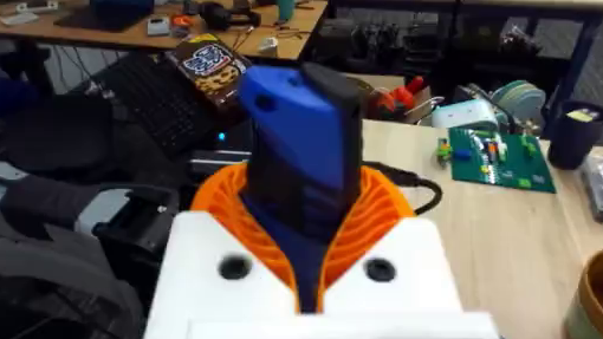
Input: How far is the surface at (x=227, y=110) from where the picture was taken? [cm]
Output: I'd estimate 83.0 centimetres.
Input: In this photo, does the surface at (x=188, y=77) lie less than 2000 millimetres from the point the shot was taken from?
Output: Yes.
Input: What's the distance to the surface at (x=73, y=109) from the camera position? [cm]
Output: Maybe 165.8 centimetres.
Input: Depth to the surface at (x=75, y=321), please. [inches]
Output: 60.2 inches from the camera.
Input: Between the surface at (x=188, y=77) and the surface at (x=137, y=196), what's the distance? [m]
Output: The distance is about 0.571 metres.
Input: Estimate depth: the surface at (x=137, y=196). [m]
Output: About 0.383 metres.
